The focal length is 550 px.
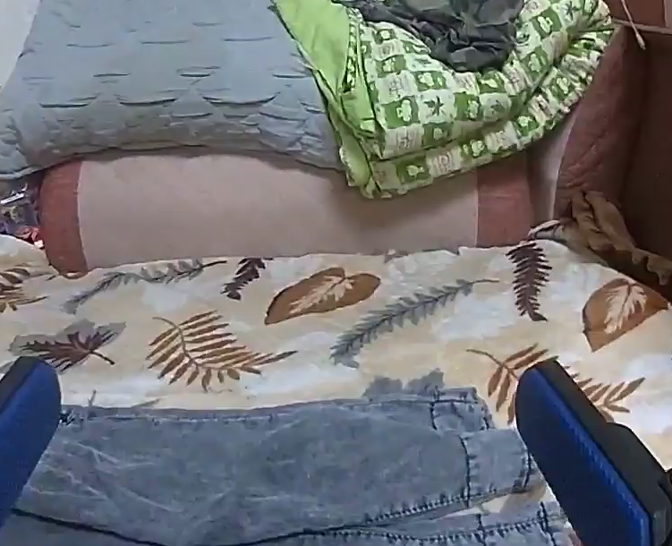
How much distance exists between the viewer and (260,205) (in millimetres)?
814

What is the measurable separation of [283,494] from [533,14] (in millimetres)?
701

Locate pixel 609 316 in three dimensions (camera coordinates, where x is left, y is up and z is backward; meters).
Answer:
(-0.334, -0.061, -0.612)

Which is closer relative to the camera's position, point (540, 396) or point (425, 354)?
point (540, 396)

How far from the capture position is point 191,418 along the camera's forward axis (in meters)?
0.51

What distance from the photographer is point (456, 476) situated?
38.9cm

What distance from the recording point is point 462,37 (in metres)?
0.73

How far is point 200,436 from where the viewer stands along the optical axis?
485mm

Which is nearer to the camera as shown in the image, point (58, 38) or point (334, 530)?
point (334, 530)

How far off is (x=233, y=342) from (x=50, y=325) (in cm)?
25.7

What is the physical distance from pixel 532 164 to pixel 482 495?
617 mm

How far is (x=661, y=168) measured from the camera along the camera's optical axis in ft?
2.35

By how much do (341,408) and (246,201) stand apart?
43.1 cm

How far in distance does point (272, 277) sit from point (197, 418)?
0.30m

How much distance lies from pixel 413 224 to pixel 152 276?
1.313 feet

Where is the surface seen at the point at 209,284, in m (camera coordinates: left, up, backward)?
(0.177, -0.018, -0.763)

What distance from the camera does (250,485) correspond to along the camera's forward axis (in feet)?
1.37

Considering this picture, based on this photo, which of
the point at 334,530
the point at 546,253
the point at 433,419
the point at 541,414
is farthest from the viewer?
the point at 546,253

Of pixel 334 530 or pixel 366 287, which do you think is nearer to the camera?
pixel 334 530

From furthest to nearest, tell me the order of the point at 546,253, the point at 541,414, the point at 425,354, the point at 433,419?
the point at 546,253 → the point at 425,354 → the point at 433,419 → the point at 541,414

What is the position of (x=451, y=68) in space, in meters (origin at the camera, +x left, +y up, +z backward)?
(-0.164, 0.277, -0.711)

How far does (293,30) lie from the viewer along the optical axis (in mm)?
785

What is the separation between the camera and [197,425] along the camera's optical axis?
497 millimetres
